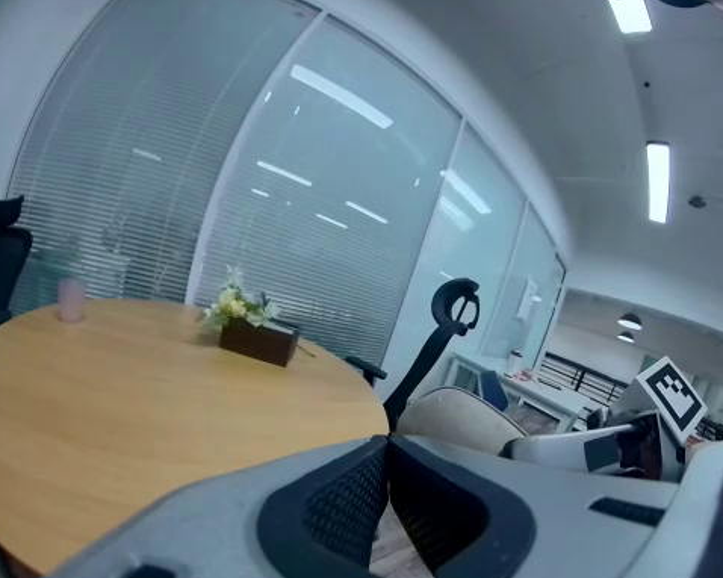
Give the depth of point (534, 329) relative to the camera. Measure in feet.
It's roughly 8.5 ft from the lens.

What is the depth value of point (511, 212), in feet?
Looks like 5.9 ft.

Depth reading at point (462, 179), in feet?
Maybe 4.7 ft.

